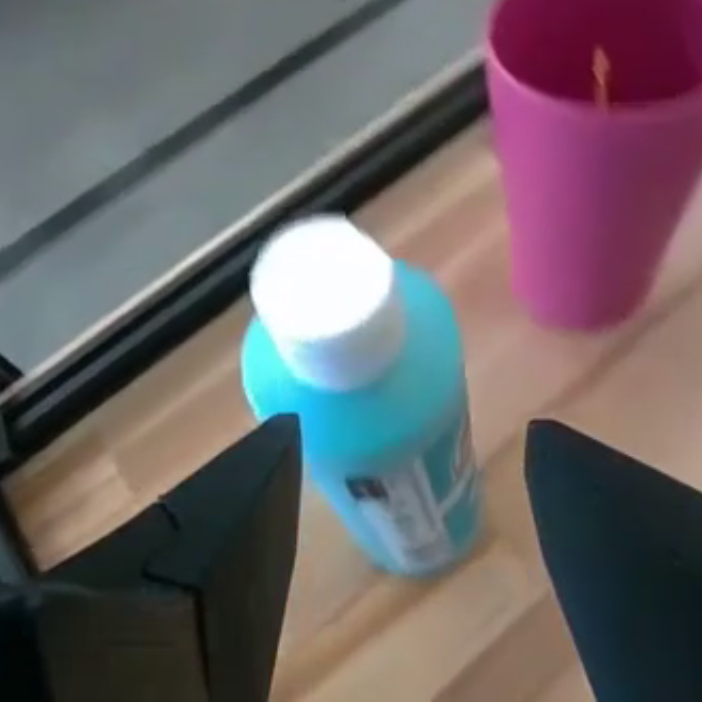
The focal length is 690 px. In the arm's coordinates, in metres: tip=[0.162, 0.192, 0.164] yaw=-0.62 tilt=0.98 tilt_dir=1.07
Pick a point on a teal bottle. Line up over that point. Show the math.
Teal bottle: pixel (363, 415)
Where the gripper would land: (466, 647)
Gap right in the image ≈ -0.013 m
Gap up in the image ≈ 0.019 m
Image right, in the arm's axes = (cos(yaw), sin(yaw)) = (cos(-0.62), sin(-0.62)) = (0.814, -0.581)
Image up, in the arm's axes = (-sin(yaw), cos(yaw)) = (0.581, 0.814)
Move = gap right × image right + gap up × image up = -0.013 × (0.814, -0.581) + 0.019 × (0.581, 0.814) = (0.000, 0.023) m
New position = tip + move = (0.162, 0.192) + (0.000, 0.023) = (0.162, 0.215) m
Length of the move = √(0.000² + 0.023²) = 0.023 m
Already lined up (within 0.02 m)? 0.023 ≥ 0.02, so no
